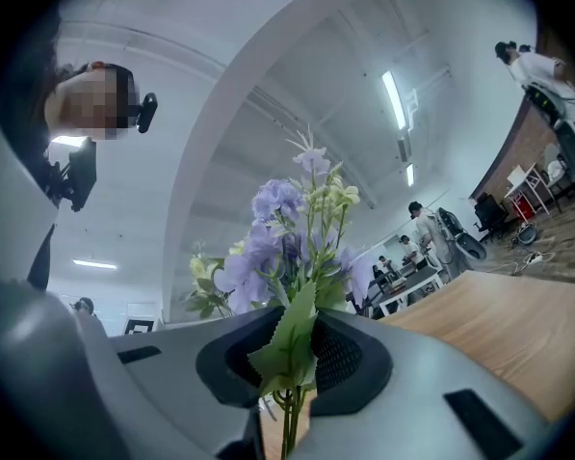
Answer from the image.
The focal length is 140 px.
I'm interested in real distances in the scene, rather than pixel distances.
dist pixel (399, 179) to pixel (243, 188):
5.33 metres
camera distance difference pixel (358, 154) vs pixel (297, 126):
0.92 metres
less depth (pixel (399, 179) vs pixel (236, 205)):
Pixel (236, 205)
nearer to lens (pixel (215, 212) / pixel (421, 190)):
Pixel (215, 212)
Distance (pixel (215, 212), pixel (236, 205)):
0.52 metres
